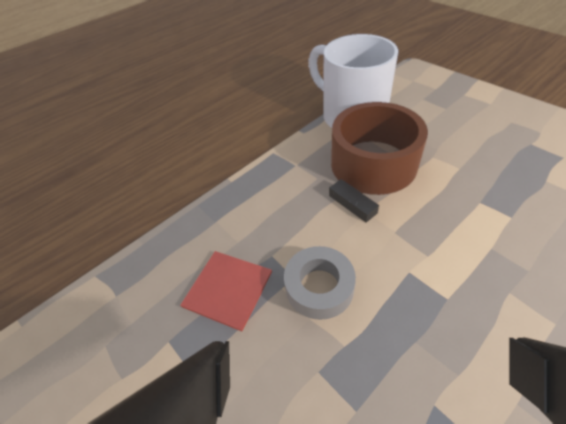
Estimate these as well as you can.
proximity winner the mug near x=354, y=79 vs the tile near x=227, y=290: The tile
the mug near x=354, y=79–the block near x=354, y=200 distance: 133 millimeters
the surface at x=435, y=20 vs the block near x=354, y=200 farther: The surface at x=435, y=20
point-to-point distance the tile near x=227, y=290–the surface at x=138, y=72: 441 millimeters
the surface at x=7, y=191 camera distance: 417 millimeters
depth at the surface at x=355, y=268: 311 millimeters
